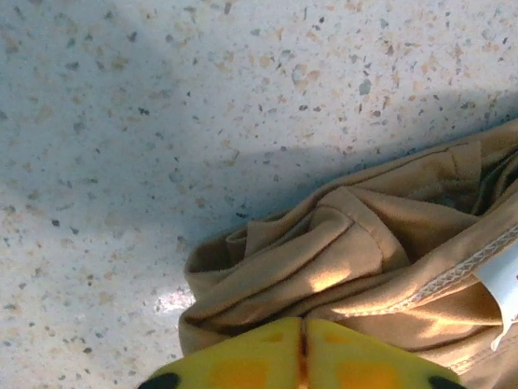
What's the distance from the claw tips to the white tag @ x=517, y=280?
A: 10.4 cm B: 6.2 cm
B
